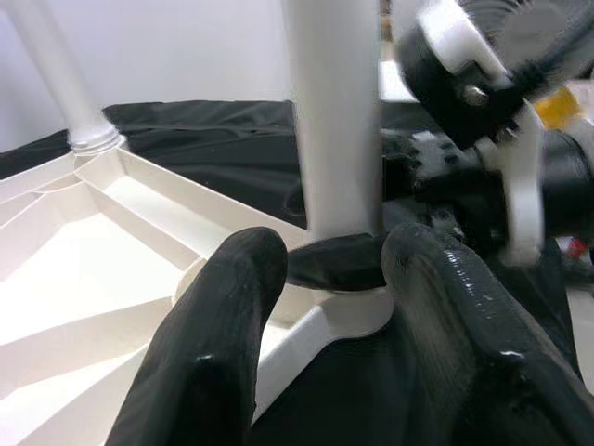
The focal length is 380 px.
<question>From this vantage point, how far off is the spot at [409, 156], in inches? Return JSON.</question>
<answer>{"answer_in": 6.5}</answer>
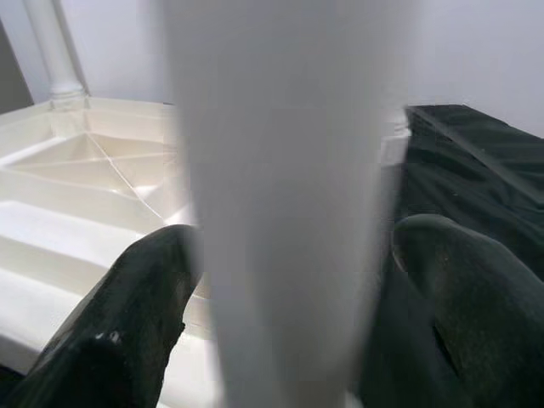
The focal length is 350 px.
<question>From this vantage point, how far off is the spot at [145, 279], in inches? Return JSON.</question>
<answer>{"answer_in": 2.7}</answer>
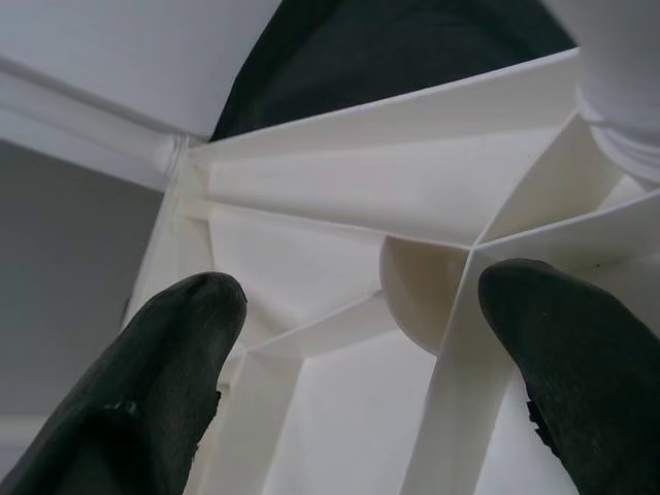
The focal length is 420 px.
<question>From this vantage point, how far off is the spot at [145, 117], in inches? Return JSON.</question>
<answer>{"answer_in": 18.0}</answer>
